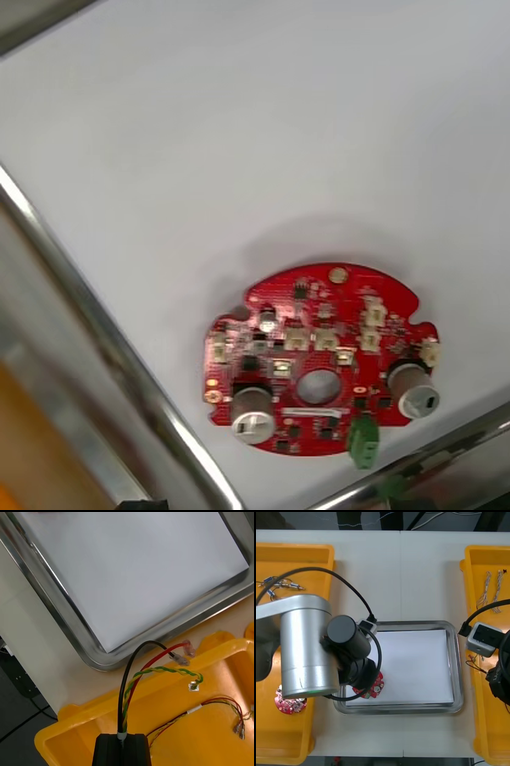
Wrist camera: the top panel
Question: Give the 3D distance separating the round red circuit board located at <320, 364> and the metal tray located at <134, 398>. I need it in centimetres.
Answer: They're about 7.2 cm apart.

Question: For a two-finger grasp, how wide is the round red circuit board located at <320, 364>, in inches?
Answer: 3.4 in

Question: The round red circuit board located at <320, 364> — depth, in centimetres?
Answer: 18.5 cm.

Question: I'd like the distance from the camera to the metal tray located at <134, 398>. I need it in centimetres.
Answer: Around 18.3 cm.

